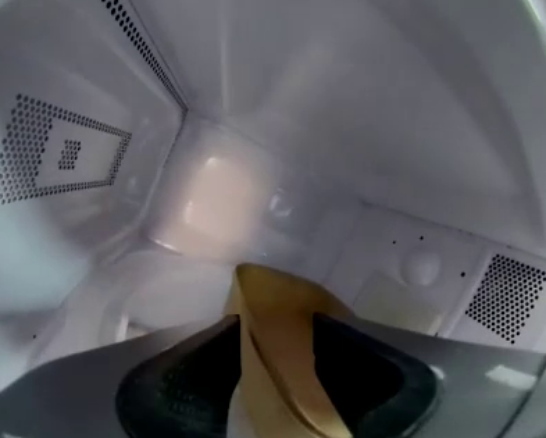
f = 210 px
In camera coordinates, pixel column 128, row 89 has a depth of 115mm.
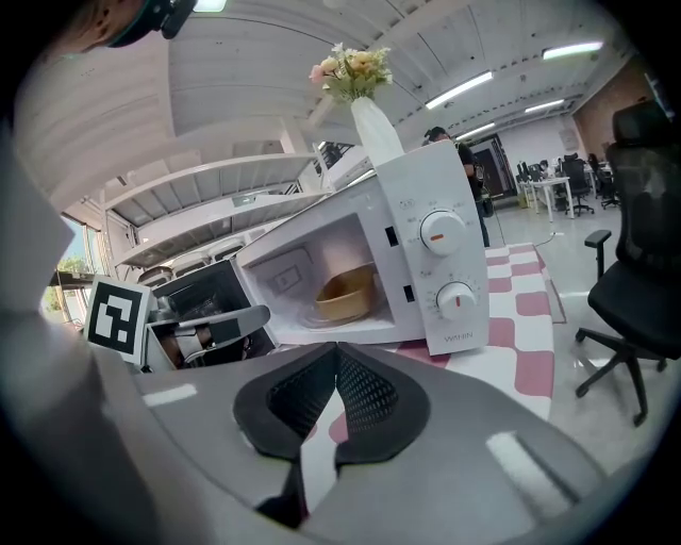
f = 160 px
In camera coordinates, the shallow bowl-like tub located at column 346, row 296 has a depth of 271mm.
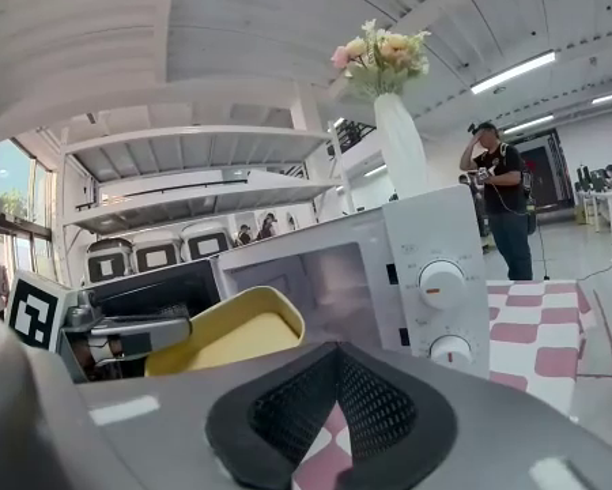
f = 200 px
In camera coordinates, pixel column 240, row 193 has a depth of 1398mm.
